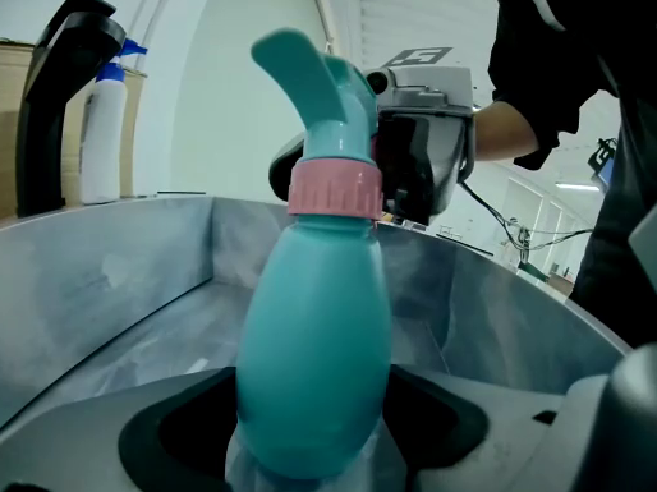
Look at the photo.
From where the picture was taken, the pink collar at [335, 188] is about 58 millimeters away.
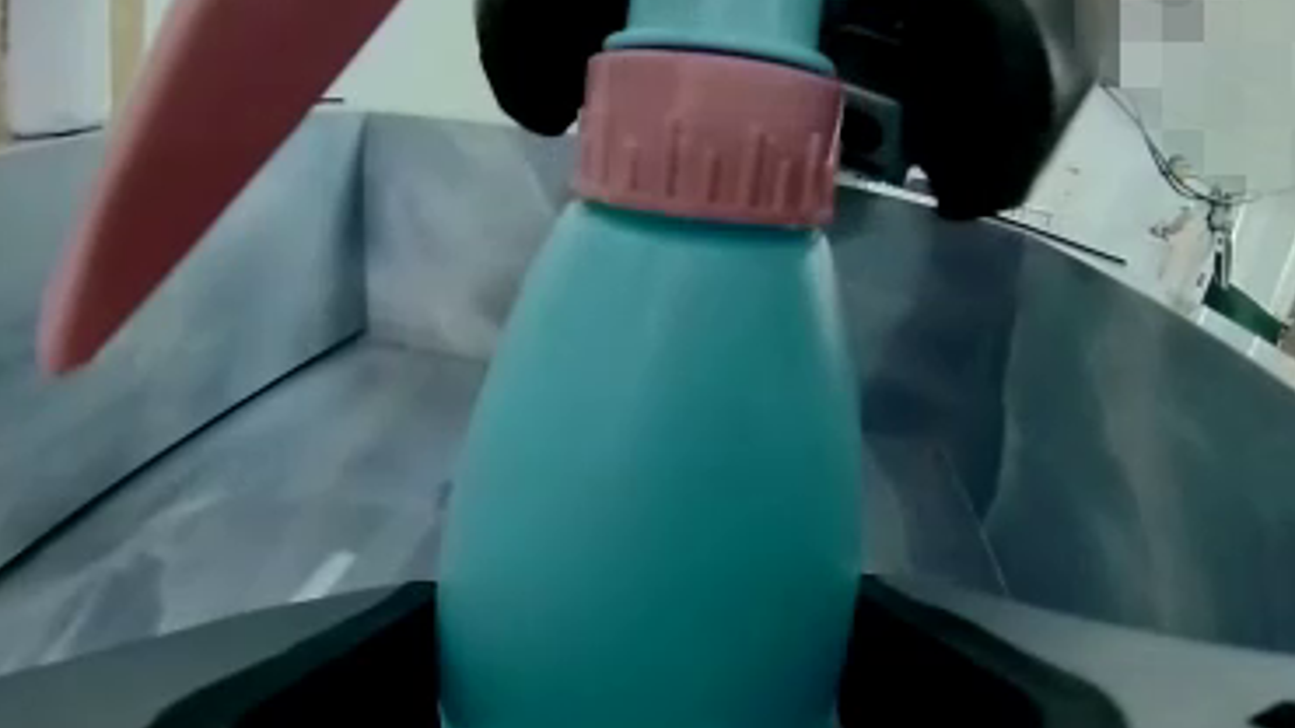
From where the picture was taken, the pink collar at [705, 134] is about 55 millimeters away.
